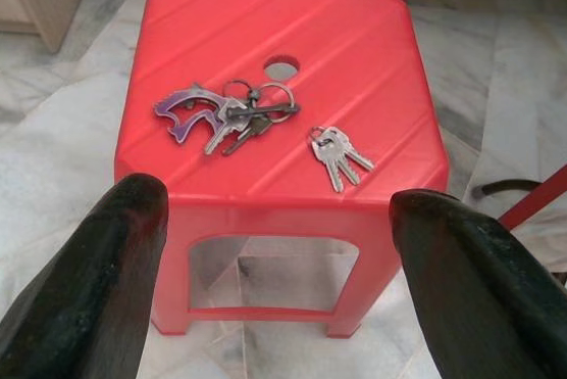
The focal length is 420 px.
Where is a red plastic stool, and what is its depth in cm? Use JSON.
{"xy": [213, 28], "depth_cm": 37.8}
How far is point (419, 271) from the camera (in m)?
0.089
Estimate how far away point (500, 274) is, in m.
0.063
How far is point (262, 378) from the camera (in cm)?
63.5
